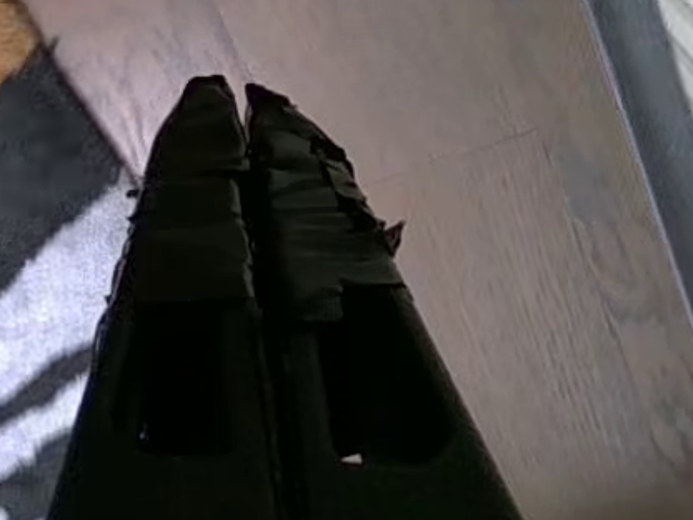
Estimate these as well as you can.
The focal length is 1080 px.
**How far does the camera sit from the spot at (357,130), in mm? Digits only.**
602

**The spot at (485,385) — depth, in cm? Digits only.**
72.9

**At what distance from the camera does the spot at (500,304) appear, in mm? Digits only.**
693

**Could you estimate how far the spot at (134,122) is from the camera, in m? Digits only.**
0.568

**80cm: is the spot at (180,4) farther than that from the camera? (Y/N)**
N

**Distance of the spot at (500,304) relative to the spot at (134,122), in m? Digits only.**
0.262

